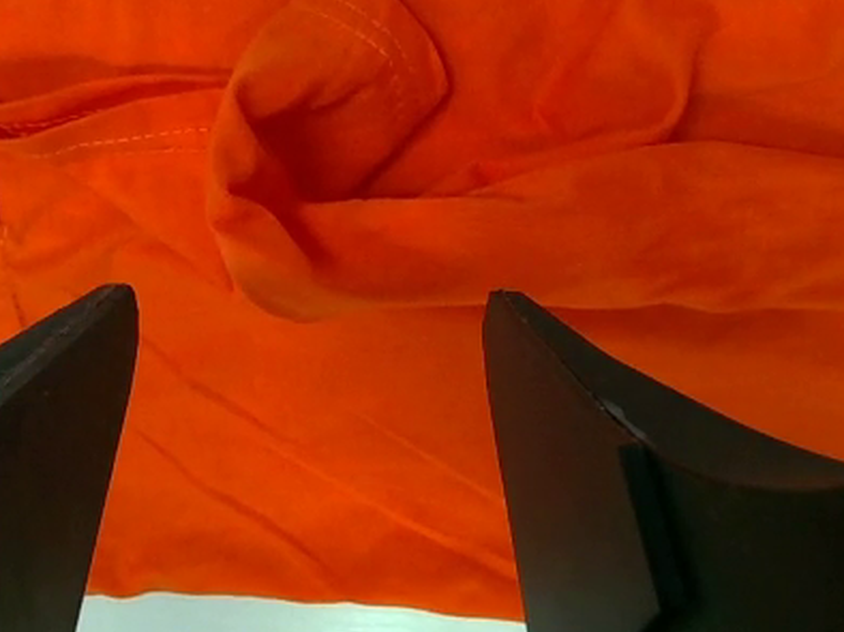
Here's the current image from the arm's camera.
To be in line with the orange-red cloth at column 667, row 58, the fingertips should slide 8.2 centimetres to the right.
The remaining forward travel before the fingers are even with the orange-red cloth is 7.0 centimetres.
